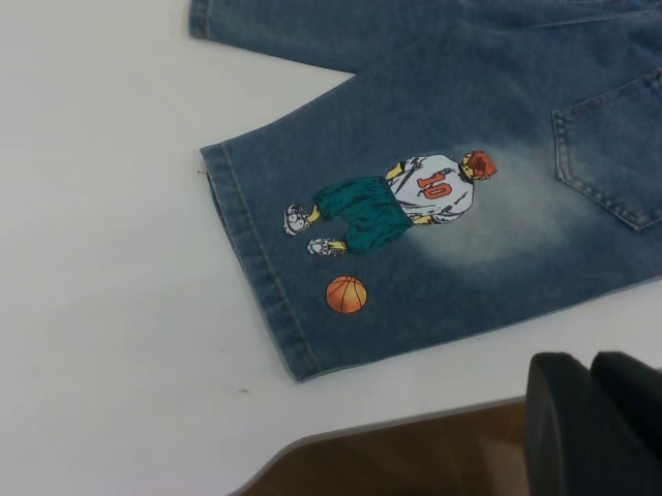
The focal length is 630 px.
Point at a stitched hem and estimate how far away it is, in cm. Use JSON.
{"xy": [288, 335], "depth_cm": 39.5}
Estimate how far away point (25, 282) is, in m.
0.405
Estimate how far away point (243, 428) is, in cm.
37.7
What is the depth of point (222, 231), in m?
0.422
